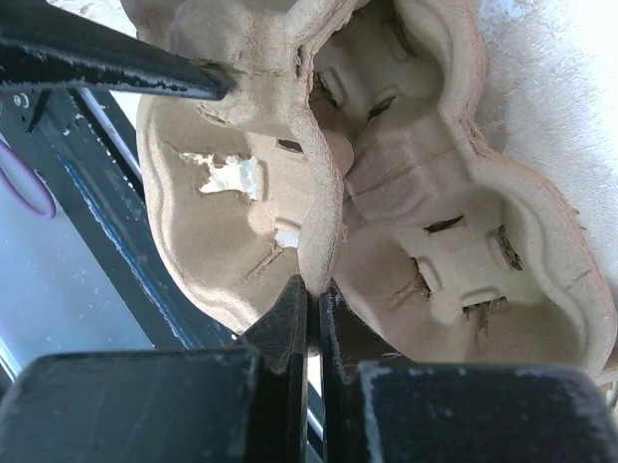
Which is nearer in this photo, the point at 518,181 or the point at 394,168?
the point at 518,181

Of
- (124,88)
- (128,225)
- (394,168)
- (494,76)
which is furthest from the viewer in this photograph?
(128,225)

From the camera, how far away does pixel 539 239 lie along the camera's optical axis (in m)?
0.13

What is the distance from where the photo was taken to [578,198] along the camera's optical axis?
17.3cm

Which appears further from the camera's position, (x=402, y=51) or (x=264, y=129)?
(x=402, y=51)

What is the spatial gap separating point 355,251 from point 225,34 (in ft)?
0.32

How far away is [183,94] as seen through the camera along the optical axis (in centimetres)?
10.6

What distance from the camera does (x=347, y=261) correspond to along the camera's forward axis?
0.541ft

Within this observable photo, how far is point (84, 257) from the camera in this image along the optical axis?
0.41m

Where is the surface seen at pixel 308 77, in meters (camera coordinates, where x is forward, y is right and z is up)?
(0.108, 0.000, 0.043)

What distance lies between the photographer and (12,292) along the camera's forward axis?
538 millimetres

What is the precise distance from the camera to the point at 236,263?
174 millimetres

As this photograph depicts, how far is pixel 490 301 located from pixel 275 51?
0.497 feet

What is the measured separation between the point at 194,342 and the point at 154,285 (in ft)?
0.21

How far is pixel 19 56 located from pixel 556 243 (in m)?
0.16

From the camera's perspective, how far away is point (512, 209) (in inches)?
5.66

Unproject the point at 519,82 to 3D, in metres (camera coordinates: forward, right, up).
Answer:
(0.172, 0.094, 0.066)

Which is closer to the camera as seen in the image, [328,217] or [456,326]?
[328,217]

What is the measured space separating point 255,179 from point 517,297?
13.4 centimetres

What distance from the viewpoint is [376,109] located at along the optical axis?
0.17 m

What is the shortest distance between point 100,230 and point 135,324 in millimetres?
102

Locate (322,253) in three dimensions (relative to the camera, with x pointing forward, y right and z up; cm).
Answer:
(11.5, 0.4, -0.7)

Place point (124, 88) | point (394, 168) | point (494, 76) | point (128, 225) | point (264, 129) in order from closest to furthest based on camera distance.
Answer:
1. point (124, 88)
2. point (264, 129)
3. point (394, 168)
4. point (494, 76)
5. point (128, 225)
